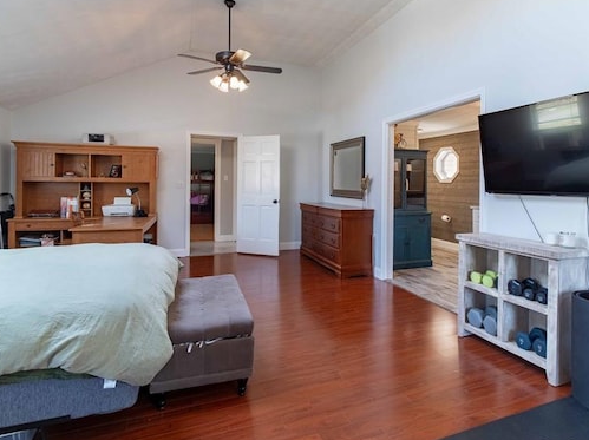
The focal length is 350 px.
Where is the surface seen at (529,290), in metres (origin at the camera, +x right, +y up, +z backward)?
(1.66, -0.50, -2.42)

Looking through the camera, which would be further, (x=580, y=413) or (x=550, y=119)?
(x=550, y=119)

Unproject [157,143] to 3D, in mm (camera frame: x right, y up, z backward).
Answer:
(-2318, 1322, -6000)

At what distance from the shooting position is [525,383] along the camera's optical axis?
2.24m

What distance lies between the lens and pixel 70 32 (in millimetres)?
3763

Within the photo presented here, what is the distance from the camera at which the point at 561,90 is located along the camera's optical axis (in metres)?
2.36

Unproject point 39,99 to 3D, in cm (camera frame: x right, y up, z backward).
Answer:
(-384, 183, -538)

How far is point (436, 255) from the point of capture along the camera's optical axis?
6451 millimetres

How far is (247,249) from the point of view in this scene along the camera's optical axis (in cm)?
644

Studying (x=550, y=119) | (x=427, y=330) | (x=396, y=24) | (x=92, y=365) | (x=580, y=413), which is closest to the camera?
(x=92, y=365)

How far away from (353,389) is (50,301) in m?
1.72

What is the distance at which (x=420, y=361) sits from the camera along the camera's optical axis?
2535 millimetres

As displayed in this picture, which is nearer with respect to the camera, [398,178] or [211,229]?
[398,178]

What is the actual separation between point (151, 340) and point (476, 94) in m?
3.22

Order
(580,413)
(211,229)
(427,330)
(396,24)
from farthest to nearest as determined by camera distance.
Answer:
(211,229)
(396,24)
(427,330)
(580,413)

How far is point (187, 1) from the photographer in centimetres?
410

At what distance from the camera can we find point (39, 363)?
1596 millimetres

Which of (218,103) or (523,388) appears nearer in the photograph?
(523,388)

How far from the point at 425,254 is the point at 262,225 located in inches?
111

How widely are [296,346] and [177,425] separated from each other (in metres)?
1.08

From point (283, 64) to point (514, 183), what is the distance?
198 inches

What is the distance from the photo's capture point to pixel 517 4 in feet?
8.70

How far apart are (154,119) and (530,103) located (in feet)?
17.9
